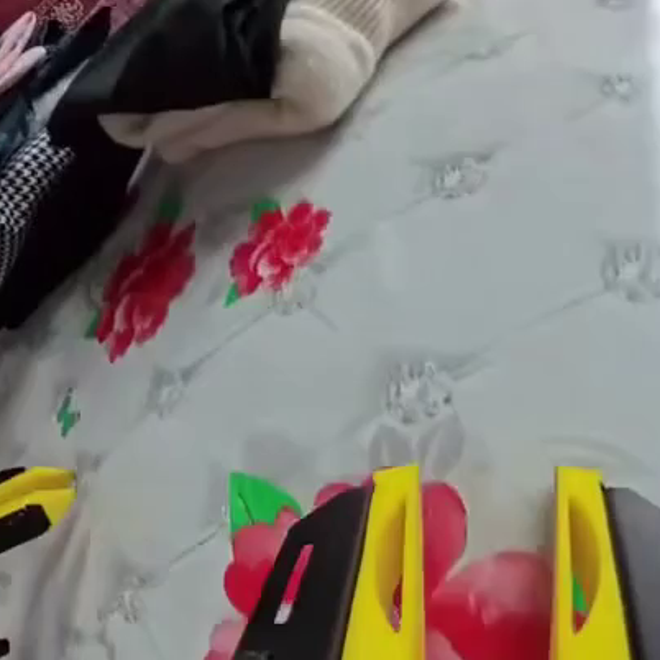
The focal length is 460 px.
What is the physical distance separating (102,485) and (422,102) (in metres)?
0.325

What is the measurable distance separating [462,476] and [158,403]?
0.209m

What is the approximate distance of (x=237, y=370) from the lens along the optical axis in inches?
10.29

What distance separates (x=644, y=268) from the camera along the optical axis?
6.31 inches

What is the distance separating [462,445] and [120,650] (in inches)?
9.82

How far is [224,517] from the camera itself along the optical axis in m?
0.222

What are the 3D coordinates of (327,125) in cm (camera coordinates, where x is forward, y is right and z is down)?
(32.6, -0.8, -14.4)

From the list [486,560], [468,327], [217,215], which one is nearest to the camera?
[486,560]

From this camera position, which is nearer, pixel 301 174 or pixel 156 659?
pixel 156 659

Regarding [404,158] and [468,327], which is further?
[404,158]

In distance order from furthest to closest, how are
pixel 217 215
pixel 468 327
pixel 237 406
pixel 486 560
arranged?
1. pixel 217 215
2. pixel 237 406
3. pixel 468 327
4. pixel 486 560

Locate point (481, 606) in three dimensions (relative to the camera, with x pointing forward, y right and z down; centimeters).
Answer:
(13.4, 5.0, 9.5)

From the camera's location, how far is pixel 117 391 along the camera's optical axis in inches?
13.18

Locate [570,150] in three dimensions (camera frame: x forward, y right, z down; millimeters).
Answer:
(209, 111, -97)

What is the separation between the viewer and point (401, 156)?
0.883ft

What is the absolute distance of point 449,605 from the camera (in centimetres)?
14.1

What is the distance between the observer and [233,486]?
0.227 m

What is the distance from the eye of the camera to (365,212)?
0.857ft

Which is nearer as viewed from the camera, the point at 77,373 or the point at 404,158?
the point at 404,158

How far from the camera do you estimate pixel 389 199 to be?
0.838ft

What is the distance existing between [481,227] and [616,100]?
110 millimetres

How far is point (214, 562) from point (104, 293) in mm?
293

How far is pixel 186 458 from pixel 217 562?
0.214 ft
